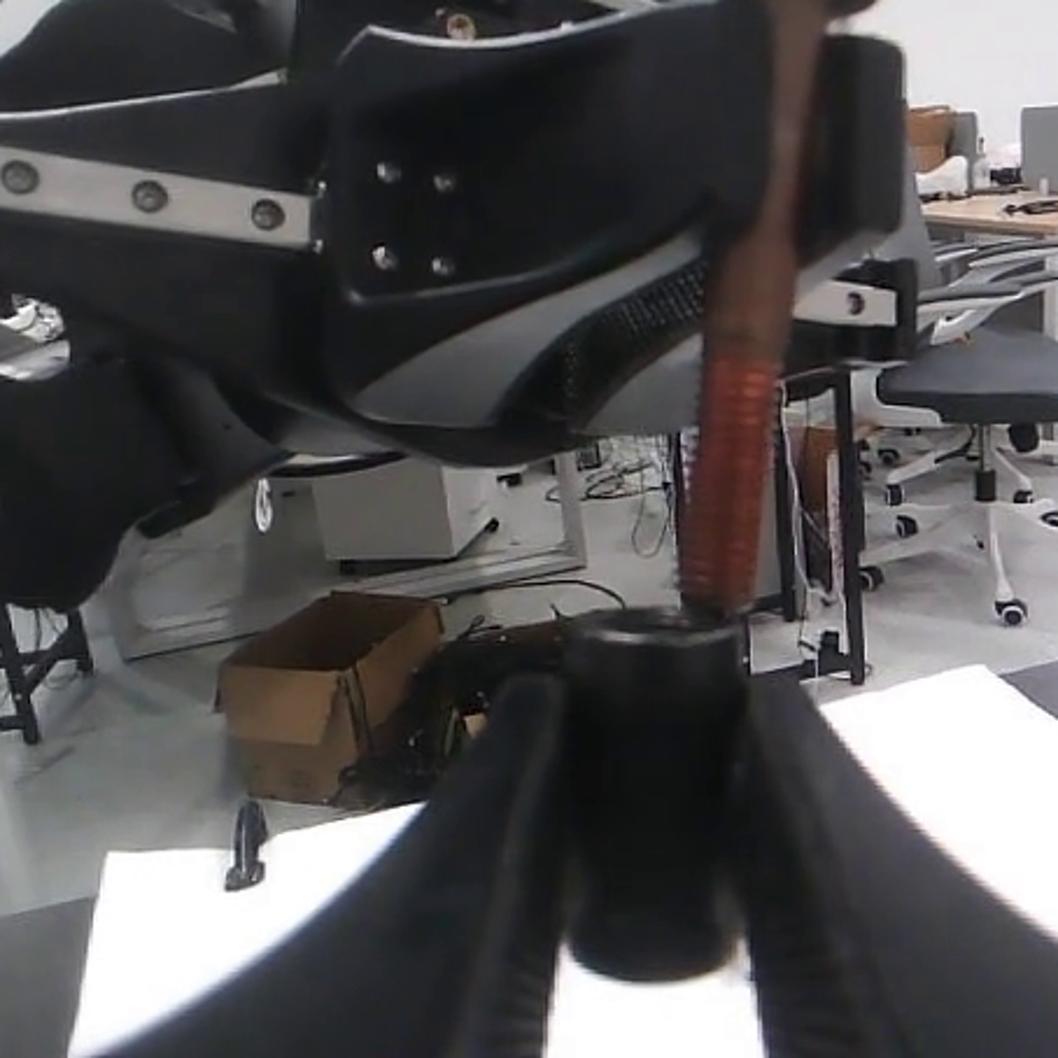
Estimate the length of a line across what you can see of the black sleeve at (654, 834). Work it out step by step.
Physical size ≈ 3.4 cm
Edges: (654, 609), (654, 982)
Apparent size = 982 − 609 = 373 px
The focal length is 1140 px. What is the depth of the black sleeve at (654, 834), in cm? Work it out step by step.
Depth = focal length × physical size ÷ apparent size = 1140 × 3.4 ÷ 373 = 10.4 cm
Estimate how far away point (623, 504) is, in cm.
353.2
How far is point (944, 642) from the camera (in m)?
2.448
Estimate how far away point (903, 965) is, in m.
0.069
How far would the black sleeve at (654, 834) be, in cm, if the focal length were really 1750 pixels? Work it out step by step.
Depth = focal length × physical size ÷ apparent size = 1750 × 3.4 ÷ 373 = 16.0 cm
